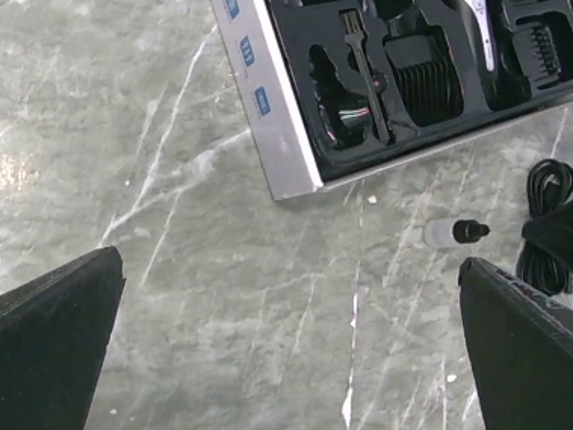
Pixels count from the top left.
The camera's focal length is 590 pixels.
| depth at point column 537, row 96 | 0.406 meters |
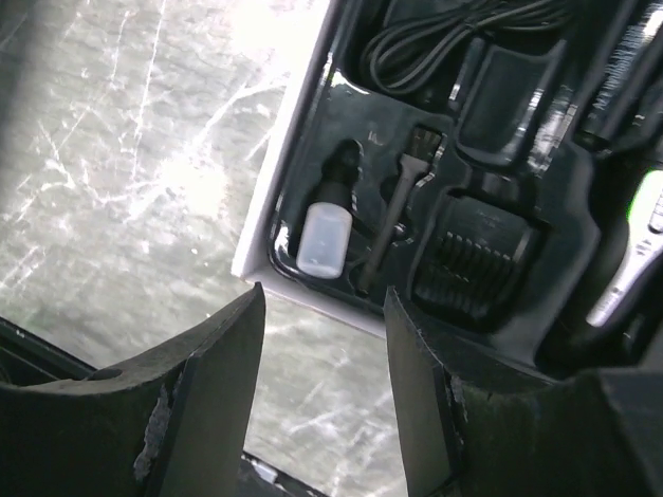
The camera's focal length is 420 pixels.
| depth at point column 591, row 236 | 0.184 meters |
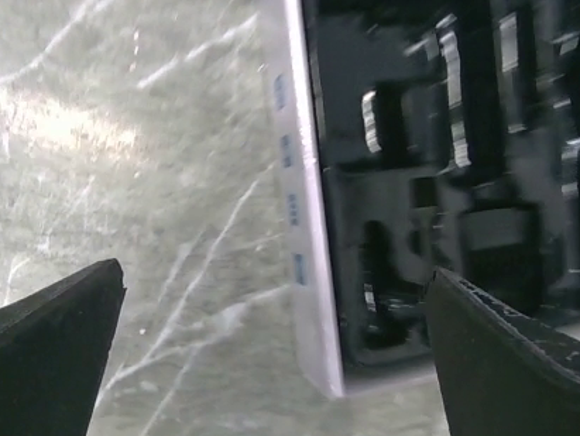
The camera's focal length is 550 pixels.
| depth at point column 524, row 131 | 0.293 meters |
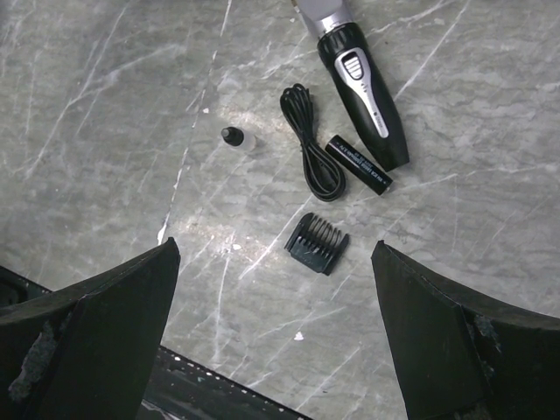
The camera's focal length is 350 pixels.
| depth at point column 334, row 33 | 0.279 meters |
